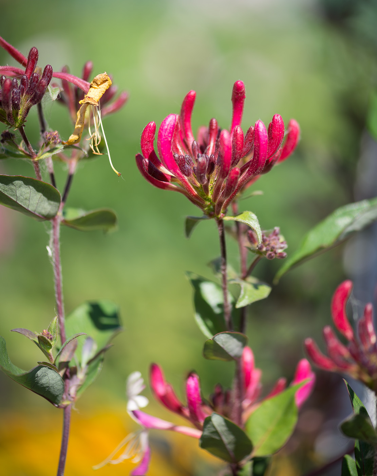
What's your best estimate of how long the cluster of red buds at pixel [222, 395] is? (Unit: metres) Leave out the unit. 0.07
